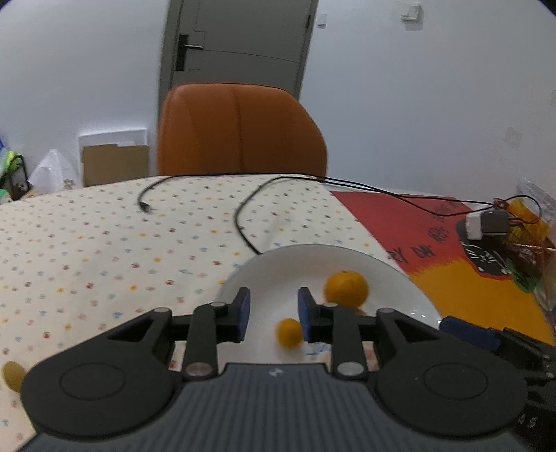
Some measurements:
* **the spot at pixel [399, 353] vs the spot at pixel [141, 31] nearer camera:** spot at pixel [399, 353]
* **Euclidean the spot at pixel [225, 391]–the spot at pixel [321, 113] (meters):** 1.53
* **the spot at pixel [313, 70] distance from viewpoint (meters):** 1.36
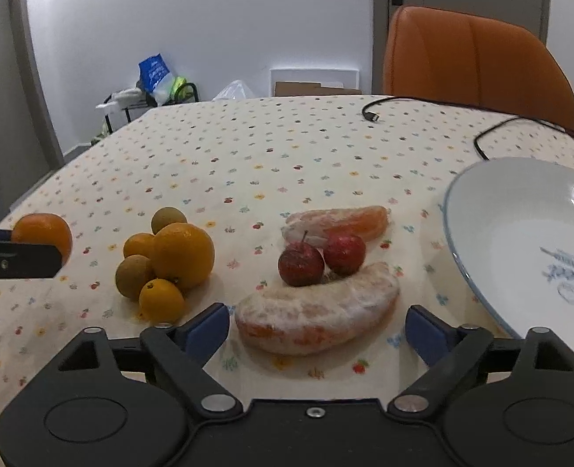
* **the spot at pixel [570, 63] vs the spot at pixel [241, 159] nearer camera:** spot at pixel [241, 159]
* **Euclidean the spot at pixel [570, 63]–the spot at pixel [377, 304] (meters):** 1.55
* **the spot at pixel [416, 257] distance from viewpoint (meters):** 0.19
